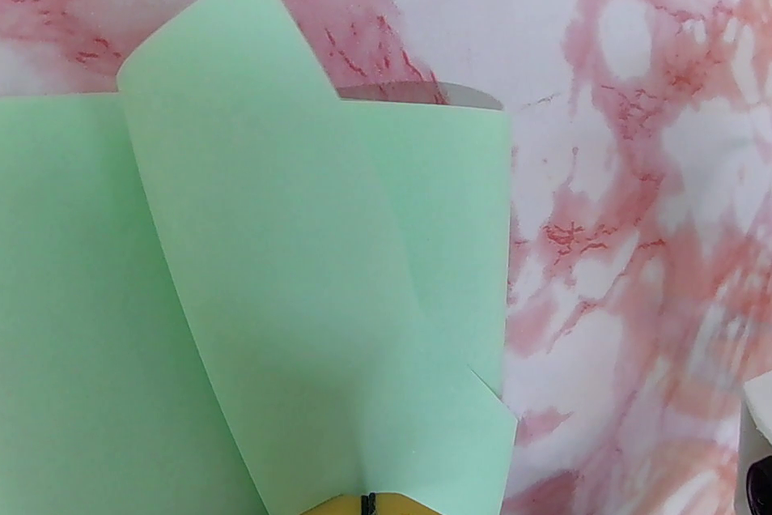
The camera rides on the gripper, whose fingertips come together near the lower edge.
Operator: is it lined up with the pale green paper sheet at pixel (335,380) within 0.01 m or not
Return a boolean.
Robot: false
